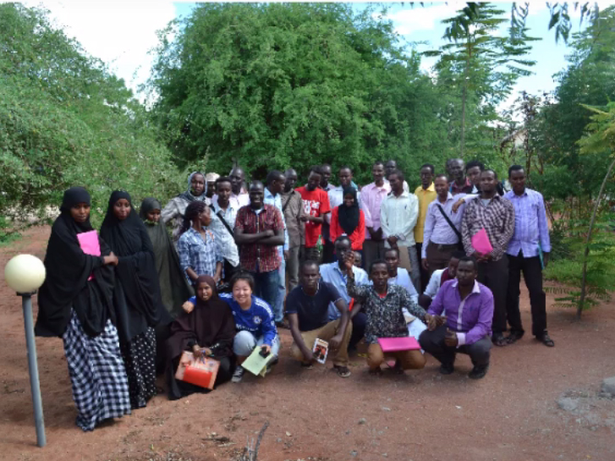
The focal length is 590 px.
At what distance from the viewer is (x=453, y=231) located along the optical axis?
6.56m

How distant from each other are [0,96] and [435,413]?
15.4 ft

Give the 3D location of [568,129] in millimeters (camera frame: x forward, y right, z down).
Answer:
(10731, 4774, -1839)

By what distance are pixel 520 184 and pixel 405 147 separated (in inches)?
207

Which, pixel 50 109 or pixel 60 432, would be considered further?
pixel 50 109

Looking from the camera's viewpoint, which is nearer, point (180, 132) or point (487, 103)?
point (180, 132)

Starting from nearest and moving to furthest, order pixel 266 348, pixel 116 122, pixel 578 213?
pixel 266 348 < pixel 116 122 < pixel 578 213

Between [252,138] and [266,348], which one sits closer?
[266,348]

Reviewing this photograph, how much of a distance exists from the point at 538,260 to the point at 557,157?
5.38 meters

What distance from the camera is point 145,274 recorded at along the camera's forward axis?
511 cm

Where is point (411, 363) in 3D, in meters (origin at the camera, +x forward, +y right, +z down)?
(5.48, 0.97, 1.24)

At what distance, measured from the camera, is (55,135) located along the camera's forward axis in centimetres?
574

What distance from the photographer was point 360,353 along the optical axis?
6.20m

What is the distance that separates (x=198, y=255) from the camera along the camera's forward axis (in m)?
5.95

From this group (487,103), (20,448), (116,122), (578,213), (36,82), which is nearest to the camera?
(20,448)

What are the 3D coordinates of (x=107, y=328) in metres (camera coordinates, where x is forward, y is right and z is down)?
(4.84, -1.64, 0.81)

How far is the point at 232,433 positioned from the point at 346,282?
2.23 m

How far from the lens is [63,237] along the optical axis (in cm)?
459

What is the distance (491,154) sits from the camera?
12841 mm

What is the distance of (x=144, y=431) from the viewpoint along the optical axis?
460 centimetres

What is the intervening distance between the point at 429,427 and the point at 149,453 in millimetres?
2099

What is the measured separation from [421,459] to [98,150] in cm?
491

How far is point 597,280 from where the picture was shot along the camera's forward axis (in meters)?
7.22
